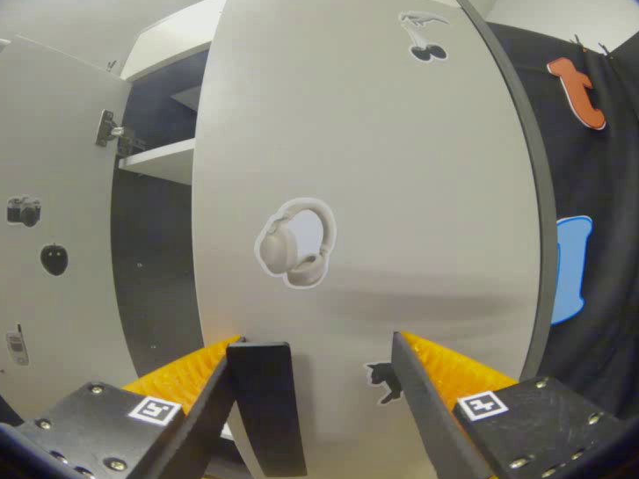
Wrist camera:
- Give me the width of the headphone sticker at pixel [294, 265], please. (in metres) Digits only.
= 0.047
